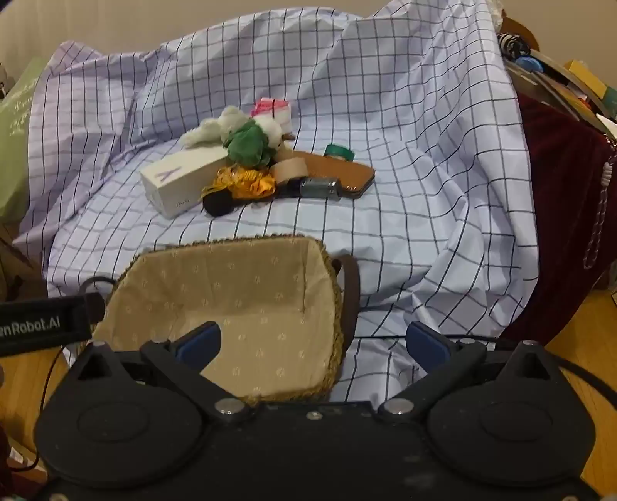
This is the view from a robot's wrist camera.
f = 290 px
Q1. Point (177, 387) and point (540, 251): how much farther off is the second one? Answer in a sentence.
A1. My estimate is 21.6 centimetres.

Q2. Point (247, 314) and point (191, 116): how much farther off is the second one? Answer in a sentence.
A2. My estimate is 20.0 centimetres.

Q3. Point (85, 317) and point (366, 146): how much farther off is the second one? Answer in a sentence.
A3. My estimate is 39.0 centimetres.

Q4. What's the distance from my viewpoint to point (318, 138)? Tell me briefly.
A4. Around 54.8 centimetres.

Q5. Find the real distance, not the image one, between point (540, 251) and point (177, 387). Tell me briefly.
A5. roughly 38.0 centimetres

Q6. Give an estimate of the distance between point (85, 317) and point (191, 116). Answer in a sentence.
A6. The distance is about 57.8 centimetres.

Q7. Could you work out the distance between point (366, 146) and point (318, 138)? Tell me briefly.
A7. 10.0 centimetres

